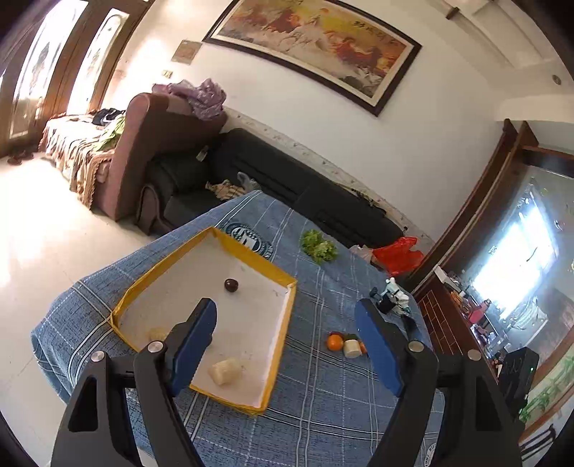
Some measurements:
**I want the one farther from the camera, point x=366, y=384 or the pale chunk at x=225, y=371.**
Point x=366, y=384

**how about the yellow-rimmed tray at x=280, y=334, is it farther than 0.82 m from the camera
Reply YES or NO.**
NO

**Q: distance between the pale chunk at x=225, y=371 and the yellow-rimmed tray at x=280, y=334?**
About 0.131 m

**Judge whether point x=250, y=397 lies more than 0.1 m away from the camera. Reply YES or NO.**
YES

**Which sits in front relative to the camera, point x=412, y=290 or point x=209, y=102?**
Point x=209, y=102

**Depth of point x=152, y=348 from the viewer?**
About 0.068 m

